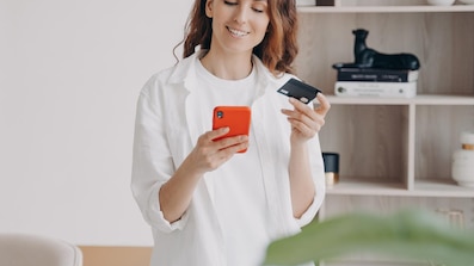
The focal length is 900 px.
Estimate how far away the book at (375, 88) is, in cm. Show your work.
Endpoints: (334, 89), (416, 89)
Physical span ≈ 30.0 cm
Apparent span = 416 - 334 = 82 px
Distance from the camera = focal length * physical span / apparent span = 900 * 30.0 / 82 = 329.3 cm
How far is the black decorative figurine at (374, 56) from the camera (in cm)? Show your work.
Endpoints: (333, 64), (420, 67)
Physical span ≈ 31.9 cm
Apparent span = sqrt((420 - 333)^2 + (67 - 64)^2) = 87 px
Distance from the camera = focal length * physical span / apparent span = 900 * 31.9 / 87 = 330.0 cm
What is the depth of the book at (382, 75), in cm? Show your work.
Endpoints: (336, 74), (418, 76)
Physical span ≈ 29.7 cm
Apparent span = sqrt((418 - 336)^2 + (76 - 74)^2) = 82 px
Distance from the camera = focal length * physical span / apparent span = 900 * 29.7 / 82 = 326.0 cm
